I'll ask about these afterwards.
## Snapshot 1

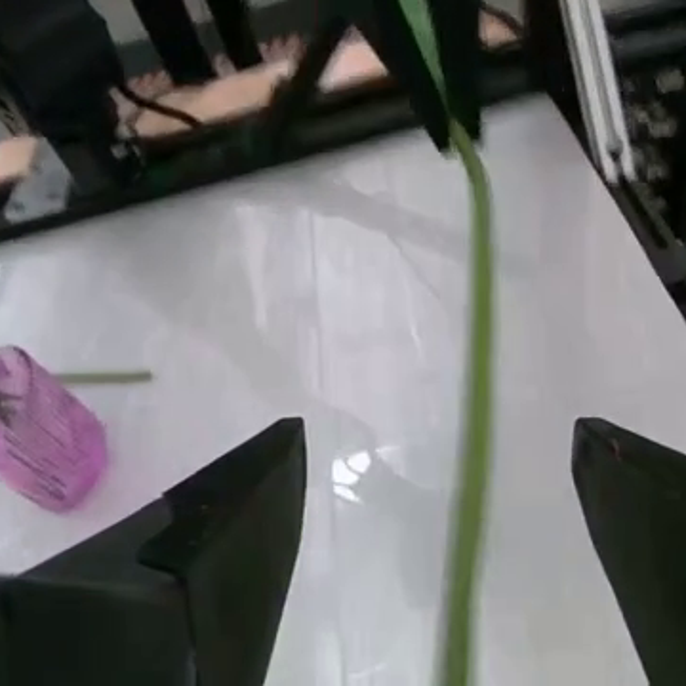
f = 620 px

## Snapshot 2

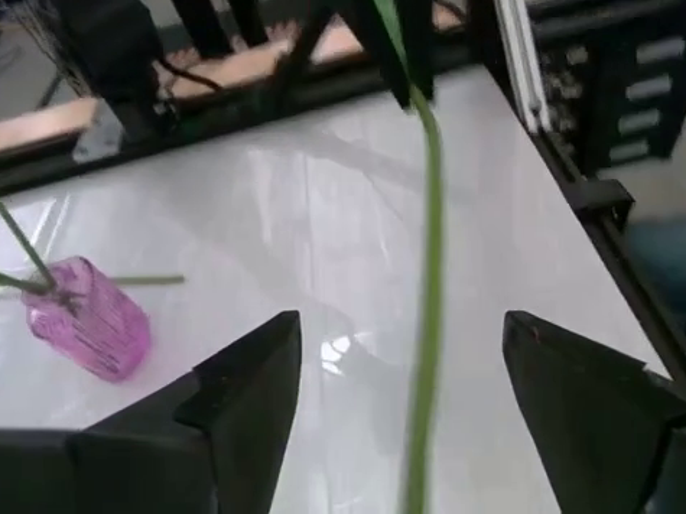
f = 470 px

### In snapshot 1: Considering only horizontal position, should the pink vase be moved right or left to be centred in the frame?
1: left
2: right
2

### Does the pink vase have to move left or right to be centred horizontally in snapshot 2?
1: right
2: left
1

